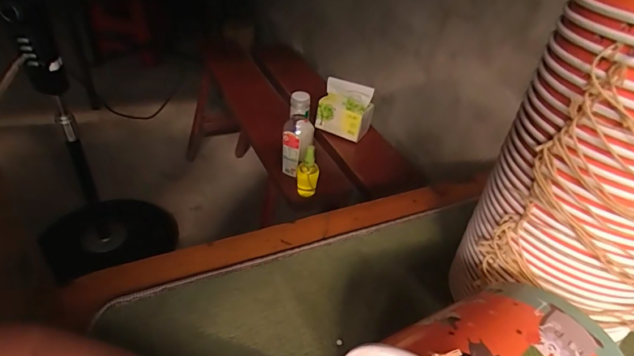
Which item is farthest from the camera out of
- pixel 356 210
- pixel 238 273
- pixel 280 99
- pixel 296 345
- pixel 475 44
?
pixel 280 99

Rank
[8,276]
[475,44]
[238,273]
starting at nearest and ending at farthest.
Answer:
[238,273] < [8,276] < [475,44]

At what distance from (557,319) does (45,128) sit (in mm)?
1966

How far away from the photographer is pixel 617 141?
0.246 m

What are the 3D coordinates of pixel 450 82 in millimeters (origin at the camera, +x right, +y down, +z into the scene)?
(349, -251, 1027)

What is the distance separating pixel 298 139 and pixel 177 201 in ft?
2.666

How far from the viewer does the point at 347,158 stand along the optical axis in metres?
1.060

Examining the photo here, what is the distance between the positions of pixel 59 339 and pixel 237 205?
1160 mm

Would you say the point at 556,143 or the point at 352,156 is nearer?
the point at 556,143

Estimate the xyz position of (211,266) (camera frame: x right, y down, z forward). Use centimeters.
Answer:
(-12.0, 10.1, 44.6)

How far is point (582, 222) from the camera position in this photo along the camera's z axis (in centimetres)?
28.0

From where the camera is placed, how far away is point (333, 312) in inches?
16.00

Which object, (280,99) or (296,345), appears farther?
(280,99)

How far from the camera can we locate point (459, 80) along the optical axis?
3.311 ft

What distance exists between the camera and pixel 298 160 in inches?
34.77

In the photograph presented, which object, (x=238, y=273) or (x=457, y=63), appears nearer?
(x=238, y=273)

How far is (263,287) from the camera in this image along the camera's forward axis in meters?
0.420

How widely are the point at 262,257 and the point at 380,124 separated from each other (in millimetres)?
960

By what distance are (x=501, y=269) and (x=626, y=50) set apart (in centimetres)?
19.9

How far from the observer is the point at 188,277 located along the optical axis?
0.431 meters

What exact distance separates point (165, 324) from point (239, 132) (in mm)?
1387

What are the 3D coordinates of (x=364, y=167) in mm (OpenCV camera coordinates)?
(124, -28, 1031)

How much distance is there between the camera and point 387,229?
0.509m
